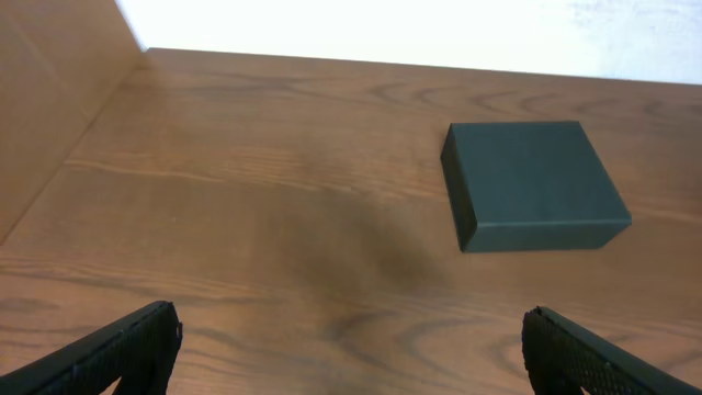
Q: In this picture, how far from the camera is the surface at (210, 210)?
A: It's roughly 551 millimetres from the lens.
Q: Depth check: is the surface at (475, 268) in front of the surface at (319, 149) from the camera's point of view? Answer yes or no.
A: Yes.
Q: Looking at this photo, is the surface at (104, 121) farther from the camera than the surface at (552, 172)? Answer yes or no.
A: Yes.
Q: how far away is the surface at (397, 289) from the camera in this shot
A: 479 millimetres or so.
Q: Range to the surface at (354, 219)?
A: I'd estimate 541 millimetres.
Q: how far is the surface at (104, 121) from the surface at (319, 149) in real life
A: ~414 millimetres
